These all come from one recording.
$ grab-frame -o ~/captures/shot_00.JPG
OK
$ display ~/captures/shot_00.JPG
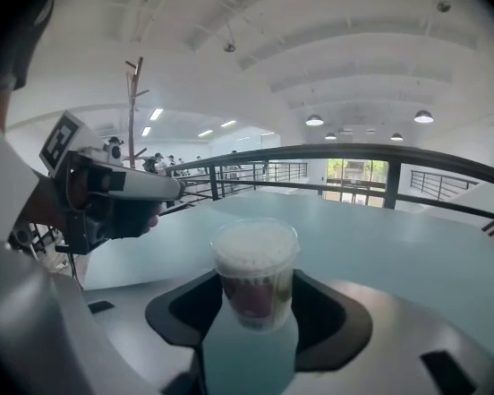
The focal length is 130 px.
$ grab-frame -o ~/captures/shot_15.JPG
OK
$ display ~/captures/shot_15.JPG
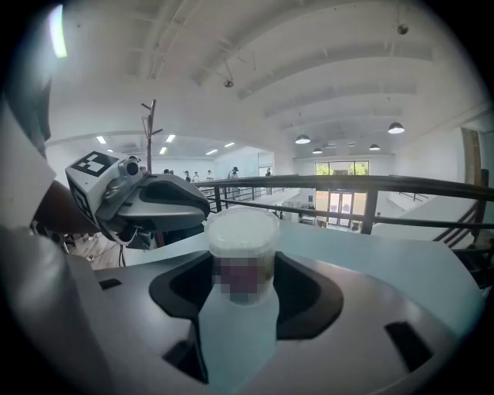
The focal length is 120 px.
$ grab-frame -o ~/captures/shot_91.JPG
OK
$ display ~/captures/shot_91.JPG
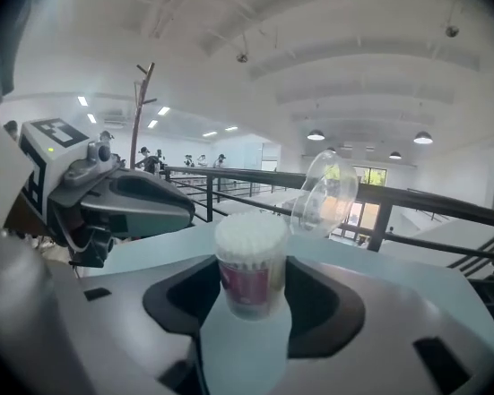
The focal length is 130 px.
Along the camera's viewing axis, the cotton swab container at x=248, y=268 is seven centimetres out.
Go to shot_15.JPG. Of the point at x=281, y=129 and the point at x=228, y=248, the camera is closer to the point at x=228, y=248.
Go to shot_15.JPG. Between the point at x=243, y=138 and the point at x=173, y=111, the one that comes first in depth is the point at x=173, y=111.
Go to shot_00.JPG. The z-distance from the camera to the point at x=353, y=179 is five hundred thirty-one centimetres.
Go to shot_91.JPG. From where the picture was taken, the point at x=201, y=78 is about two hundred fifty-two centimetres away.
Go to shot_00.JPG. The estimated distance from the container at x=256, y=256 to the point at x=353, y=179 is seven hundred thirty centimetres.
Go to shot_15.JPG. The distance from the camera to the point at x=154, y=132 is seventy centimetres.
